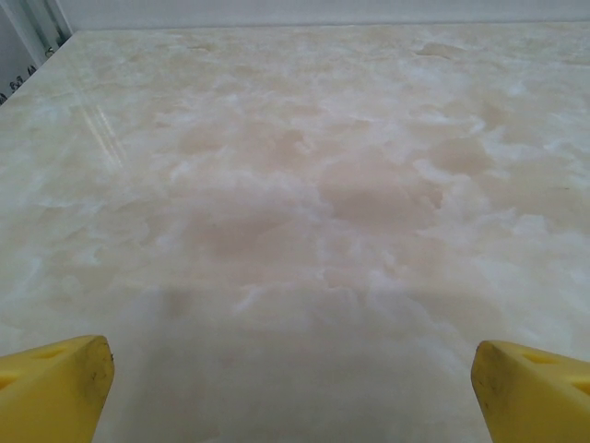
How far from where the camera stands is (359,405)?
141 mm

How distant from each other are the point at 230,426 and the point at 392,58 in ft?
1.004

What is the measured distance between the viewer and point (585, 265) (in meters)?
0.176

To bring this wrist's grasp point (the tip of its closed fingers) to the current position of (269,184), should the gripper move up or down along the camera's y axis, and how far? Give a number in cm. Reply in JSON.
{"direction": "up", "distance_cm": 5.9}

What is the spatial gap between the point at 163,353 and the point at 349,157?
0.517 feet

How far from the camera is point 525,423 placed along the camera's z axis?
0.075 m

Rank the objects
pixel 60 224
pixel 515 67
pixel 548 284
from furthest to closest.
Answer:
pixel 515 67 → pixel 60 224 → pixel 548 284

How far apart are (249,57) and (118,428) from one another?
30.1 centimetres

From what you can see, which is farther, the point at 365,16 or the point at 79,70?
the point at 365,16

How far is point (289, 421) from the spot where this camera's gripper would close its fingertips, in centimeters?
6.1

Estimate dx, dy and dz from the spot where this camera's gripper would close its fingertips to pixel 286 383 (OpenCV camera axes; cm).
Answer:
(-0.2, 3.1, 5.4)

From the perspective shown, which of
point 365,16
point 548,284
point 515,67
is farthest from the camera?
point 365,16

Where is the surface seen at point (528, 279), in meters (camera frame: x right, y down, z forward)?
(0.115, 0.026, 0.173)

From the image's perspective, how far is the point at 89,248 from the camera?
0.198 m

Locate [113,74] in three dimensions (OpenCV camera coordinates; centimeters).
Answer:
(-15.8, -13.5, 32.4)

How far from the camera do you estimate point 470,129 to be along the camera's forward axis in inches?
9.70

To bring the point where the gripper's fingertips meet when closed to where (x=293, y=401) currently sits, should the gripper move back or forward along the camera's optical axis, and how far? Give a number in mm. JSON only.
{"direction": "forward", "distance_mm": 50}

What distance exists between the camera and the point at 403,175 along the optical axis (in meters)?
0.222

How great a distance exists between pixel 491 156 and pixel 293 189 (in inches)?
5.06

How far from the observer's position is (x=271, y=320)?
16.6 centimetres

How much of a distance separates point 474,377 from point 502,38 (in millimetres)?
349

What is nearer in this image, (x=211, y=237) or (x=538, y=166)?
(x=211, y=237)

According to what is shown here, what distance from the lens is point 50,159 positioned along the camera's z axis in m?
0.248

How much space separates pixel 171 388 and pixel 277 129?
0.178 meters

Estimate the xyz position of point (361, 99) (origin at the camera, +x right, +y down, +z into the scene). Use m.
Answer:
(0.056, -0.096, 0.277)

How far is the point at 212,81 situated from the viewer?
30.4 centimetres
